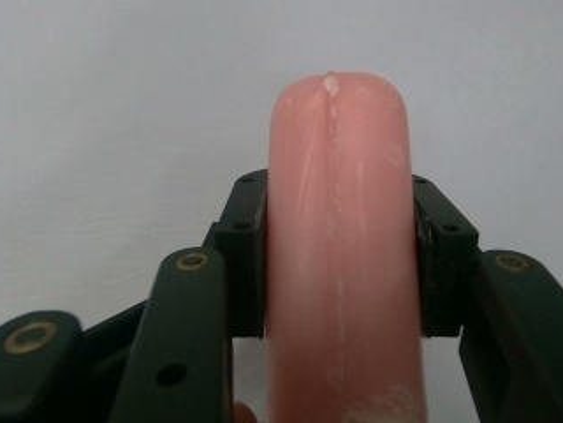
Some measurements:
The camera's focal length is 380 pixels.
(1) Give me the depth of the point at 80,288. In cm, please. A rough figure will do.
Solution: Depth: 12 cm.
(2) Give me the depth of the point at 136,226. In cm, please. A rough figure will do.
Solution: Depth: 13 cm.
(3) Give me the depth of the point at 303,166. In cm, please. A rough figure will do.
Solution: Depth: 8 cm.
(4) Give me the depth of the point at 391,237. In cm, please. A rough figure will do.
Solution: Depth: 8 cm.
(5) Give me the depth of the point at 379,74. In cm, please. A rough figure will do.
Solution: Depth: 14 cm.
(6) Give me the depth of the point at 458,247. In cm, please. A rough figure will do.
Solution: Depth: 7 cm.
